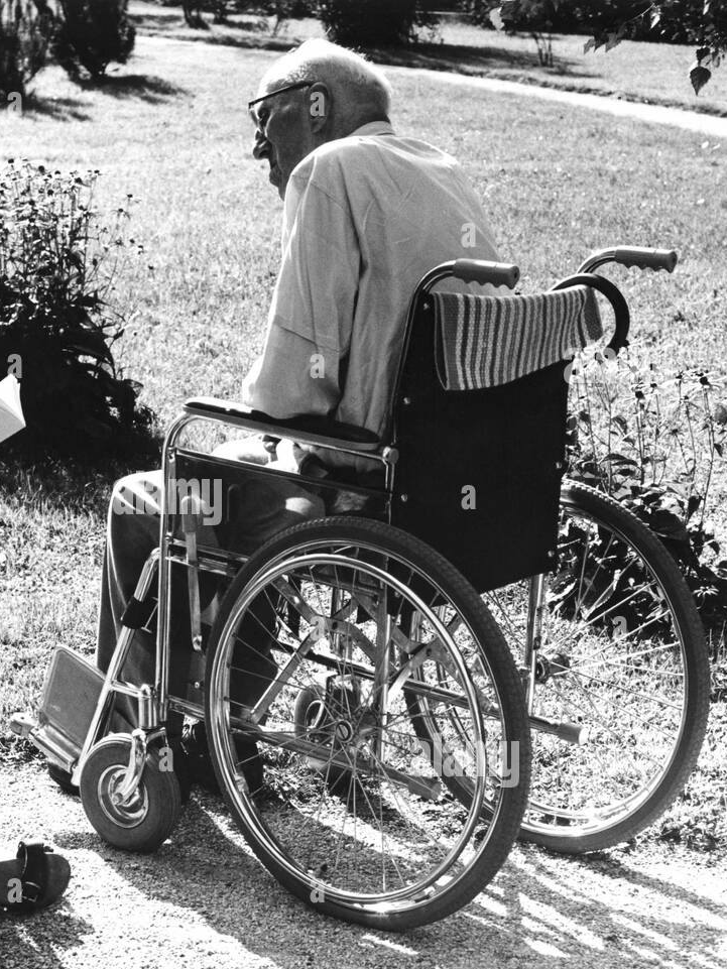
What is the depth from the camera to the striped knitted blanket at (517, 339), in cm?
291.4
